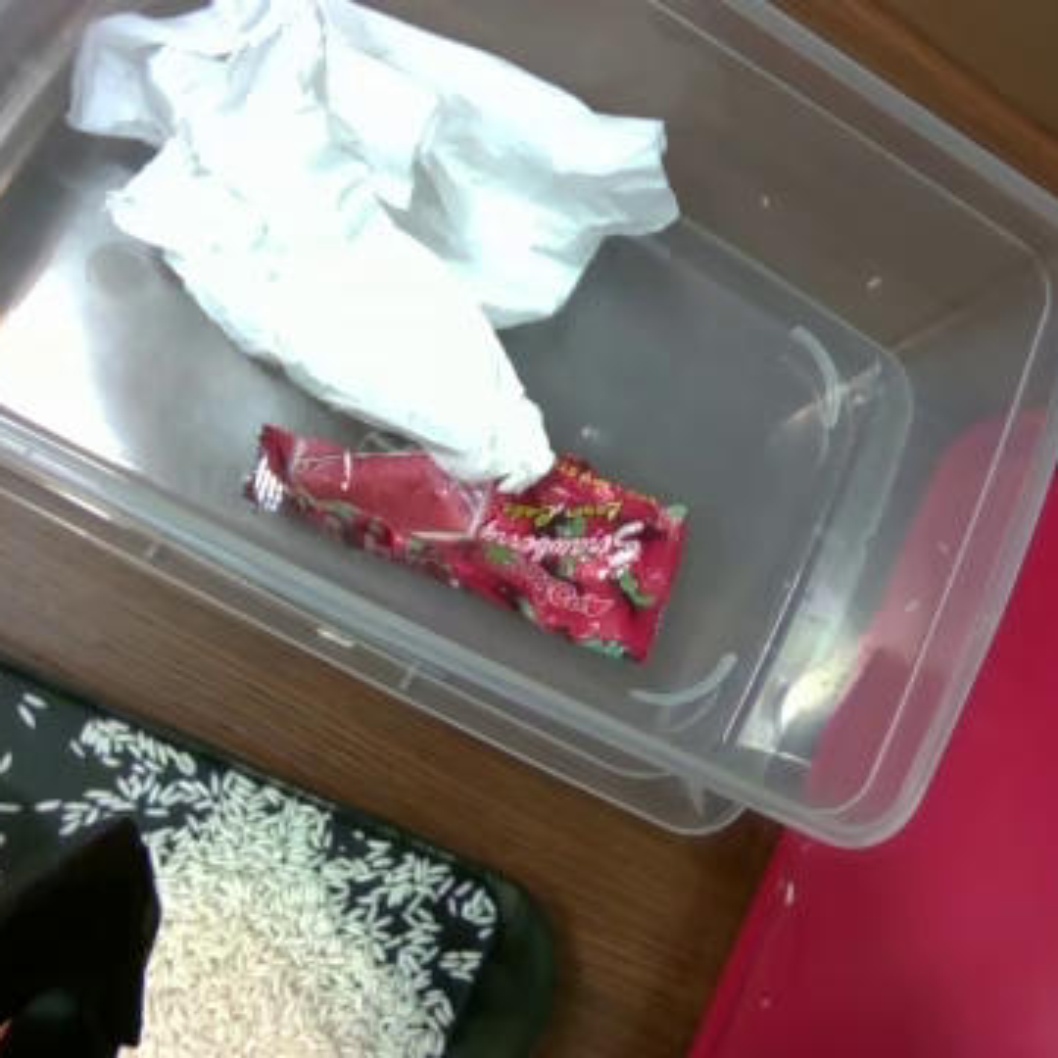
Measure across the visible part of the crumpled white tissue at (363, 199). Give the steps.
Real span ≈ 15.7 cm
Opposite edges: (78, 53), (565, 302)
Span in the image = √((565 - 78)² + (302 - 53)²) = 547 px
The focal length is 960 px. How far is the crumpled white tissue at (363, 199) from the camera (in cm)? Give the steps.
Distance = focal length × real span / span in the image = 960 × 15.7 / 547 = 27.6 cm
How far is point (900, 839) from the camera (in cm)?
33.6
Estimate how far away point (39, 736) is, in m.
0.267
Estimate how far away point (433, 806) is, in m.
0.296
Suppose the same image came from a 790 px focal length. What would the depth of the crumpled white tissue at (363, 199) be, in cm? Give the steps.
Distance = focal length × real span / span in the image = 790 × 15.7 / 547 = 22.7 cm
